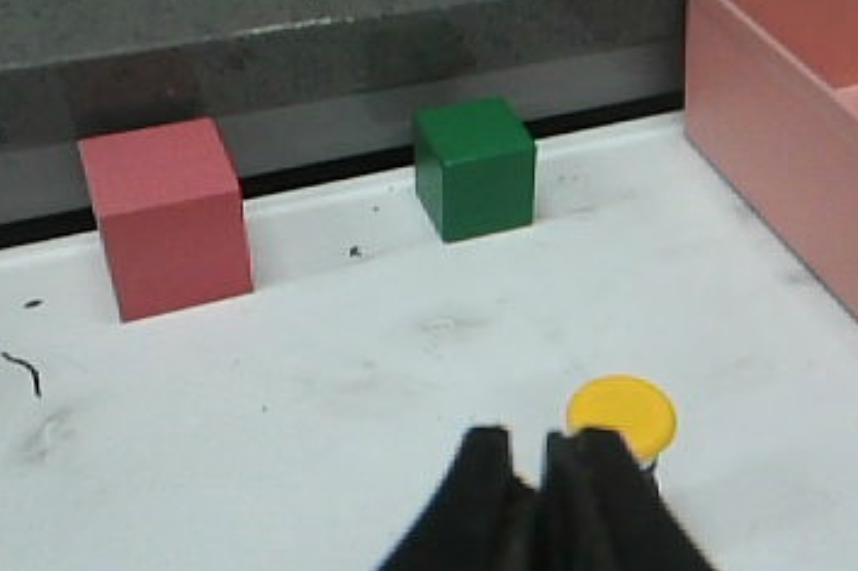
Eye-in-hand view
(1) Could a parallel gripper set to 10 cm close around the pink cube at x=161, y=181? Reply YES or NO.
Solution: YES
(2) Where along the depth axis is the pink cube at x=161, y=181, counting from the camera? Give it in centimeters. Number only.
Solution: 51.6
